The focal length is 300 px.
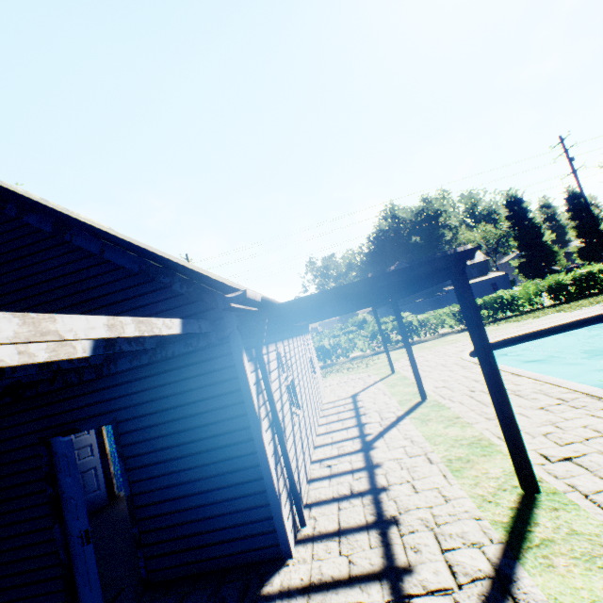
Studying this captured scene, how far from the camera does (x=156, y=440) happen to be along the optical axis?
415 centimetres

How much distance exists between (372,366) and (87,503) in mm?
13110

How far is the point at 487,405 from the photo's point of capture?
6875 millimetres

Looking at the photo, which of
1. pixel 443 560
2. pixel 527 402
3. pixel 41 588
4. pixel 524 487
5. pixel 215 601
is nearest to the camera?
pixel 443 560

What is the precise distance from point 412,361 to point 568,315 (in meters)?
12.6

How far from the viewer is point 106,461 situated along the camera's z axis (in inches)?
296

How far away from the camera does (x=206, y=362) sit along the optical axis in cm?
415

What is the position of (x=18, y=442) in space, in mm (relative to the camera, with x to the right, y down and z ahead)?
(-4127, 2053, 4395)

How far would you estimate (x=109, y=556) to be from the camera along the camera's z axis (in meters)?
5.00

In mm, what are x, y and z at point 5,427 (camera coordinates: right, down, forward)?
(-4361, 1851, 4438)

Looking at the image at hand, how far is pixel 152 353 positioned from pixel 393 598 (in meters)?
3.88

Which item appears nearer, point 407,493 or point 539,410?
point 407,493

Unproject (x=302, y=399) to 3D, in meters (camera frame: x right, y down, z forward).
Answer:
(0.04, 2.47, 7.64)

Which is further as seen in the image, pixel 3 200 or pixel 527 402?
pixel 527 402

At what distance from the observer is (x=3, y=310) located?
15.1 ft

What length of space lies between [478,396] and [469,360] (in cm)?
431

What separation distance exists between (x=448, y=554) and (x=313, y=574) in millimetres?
1516

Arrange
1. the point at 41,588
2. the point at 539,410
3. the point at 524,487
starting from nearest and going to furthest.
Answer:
the point at 524,487, the point at 41,588, the point at 539,410

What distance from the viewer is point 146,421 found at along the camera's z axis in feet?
13.7

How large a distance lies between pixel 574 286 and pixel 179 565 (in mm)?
27705

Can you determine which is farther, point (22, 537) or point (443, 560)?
point (22, 537)

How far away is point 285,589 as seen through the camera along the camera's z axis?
3367 mm

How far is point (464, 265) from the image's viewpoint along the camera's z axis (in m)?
3.86
